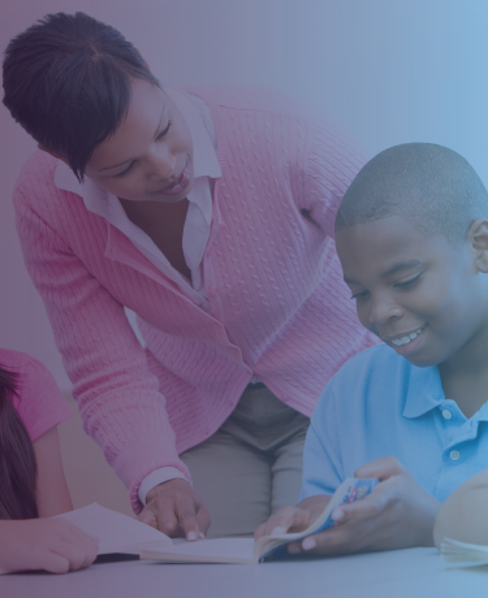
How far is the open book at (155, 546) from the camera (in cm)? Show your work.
Opposite edges: (61, 514), (376, 484)
Real size: about 29.2 cm
Apparent size = sqrt((376 - 61)^2 + (514 - 484)^2) = 316 px
Focal length: about 1430 px
Depth = focal length * real size / apparent size = 1430 * 29.2 / 316 = 132.1 cm
